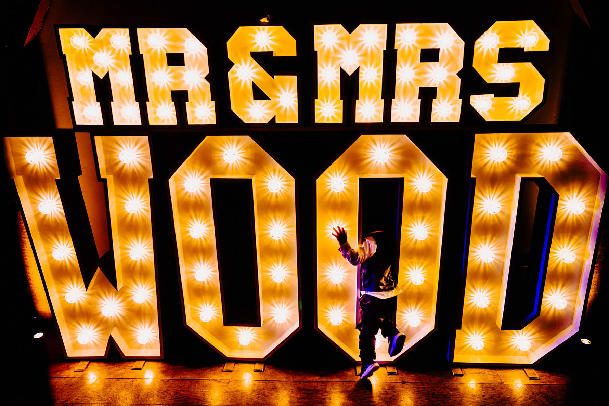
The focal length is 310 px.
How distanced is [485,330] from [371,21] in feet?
9.33

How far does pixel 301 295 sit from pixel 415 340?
1.13 meters

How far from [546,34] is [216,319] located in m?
3.55

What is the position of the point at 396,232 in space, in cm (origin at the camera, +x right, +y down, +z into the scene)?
(79, 26, 271)

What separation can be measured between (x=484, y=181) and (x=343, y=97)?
138cm

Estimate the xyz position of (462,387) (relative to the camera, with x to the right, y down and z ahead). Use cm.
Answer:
(138, 161, 273)

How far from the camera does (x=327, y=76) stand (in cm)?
242

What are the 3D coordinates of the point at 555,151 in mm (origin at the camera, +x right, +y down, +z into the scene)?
(2038, -422, 2537)

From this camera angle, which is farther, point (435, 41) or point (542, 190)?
point (542, 190)

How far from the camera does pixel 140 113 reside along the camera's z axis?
250cm

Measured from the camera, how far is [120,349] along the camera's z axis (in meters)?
2.99

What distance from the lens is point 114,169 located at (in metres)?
2.71

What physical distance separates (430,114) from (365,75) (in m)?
0.58

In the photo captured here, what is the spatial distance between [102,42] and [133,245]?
1680 millimetres

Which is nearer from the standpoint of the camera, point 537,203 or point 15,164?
point 15,164

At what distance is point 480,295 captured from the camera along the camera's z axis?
2820 millimetres

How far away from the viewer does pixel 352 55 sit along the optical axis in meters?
2.38

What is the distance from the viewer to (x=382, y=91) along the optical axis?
7.89ft

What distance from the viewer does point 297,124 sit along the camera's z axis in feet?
8.21

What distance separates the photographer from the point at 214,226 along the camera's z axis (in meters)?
2.73

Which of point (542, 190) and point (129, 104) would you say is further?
point (542, 190)
